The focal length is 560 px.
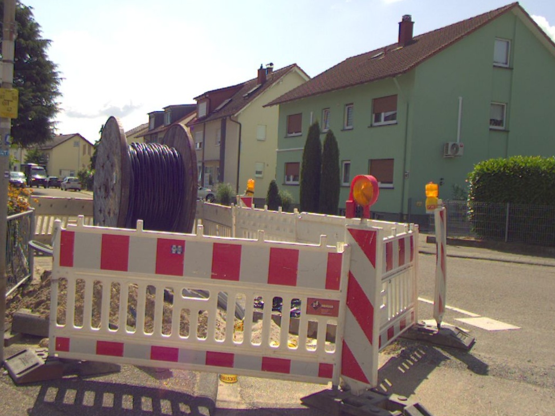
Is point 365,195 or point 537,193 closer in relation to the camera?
point 537,193

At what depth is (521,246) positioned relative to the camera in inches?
643

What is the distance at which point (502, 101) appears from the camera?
2747 centimetres

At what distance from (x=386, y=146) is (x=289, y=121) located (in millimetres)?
9026

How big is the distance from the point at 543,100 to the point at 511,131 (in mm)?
2497

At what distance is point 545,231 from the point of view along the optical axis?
16.4 m

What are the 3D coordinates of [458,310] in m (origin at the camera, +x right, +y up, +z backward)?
(2.12, -1.17, -7.15)

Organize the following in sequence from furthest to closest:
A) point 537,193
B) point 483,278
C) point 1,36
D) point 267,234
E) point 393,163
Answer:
point 393,163
point 537,193
point 483,278
point 267,234
point 1,36

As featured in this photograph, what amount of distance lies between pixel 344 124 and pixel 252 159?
1428 centimetres

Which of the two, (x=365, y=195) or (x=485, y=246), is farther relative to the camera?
(x=365, y=195)

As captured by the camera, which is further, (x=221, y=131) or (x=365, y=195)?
(x=221, y=131)

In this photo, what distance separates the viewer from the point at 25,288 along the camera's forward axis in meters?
5.50

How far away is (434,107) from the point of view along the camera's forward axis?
83.5 feet

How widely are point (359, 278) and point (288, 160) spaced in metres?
29.8

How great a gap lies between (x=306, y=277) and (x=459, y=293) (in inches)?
189

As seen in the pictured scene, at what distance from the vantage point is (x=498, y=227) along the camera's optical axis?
17080mm

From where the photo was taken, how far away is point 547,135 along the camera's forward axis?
28.8 metres

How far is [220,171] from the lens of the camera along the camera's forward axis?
142 feet

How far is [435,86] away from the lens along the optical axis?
2535cm

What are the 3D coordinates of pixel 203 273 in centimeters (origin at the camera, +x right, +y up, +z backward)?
(-54, -46, -403)

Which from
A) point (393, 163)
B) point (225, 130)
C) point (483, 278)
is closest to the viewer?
point (483, 278)

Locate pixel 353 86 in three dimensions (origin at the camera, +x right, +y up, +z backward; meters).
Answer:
(3.56, 5.72, -28.19)

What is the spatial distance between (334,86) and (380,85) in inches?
140
